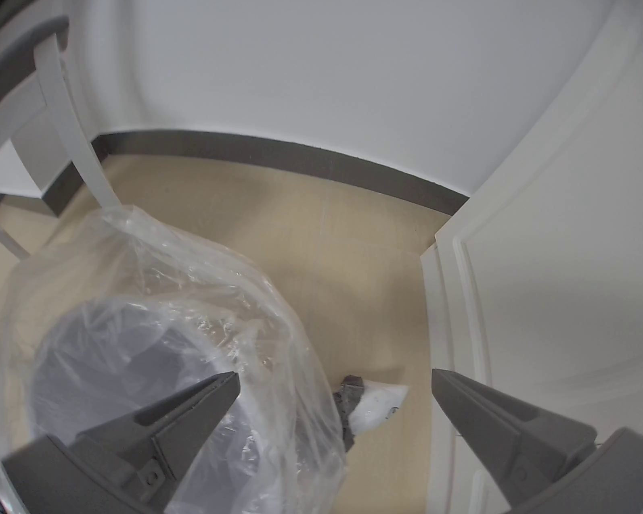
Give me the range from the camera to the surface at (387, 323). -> 40.1 cm
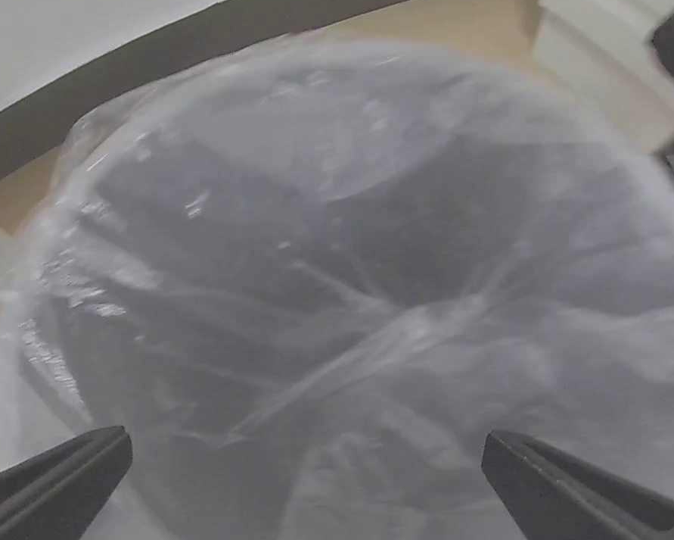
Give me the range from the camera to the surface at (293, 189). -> 17.1 cm
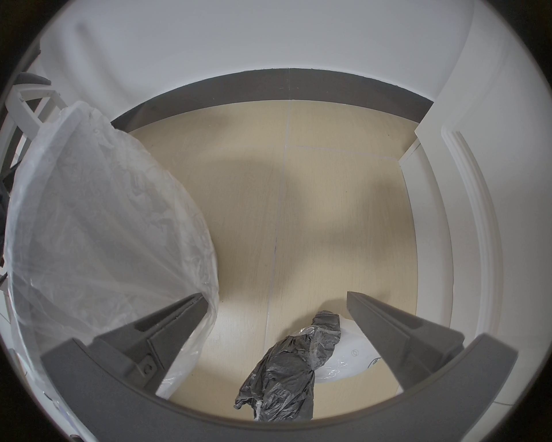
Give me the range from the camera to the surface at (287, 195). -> 26.2 cm
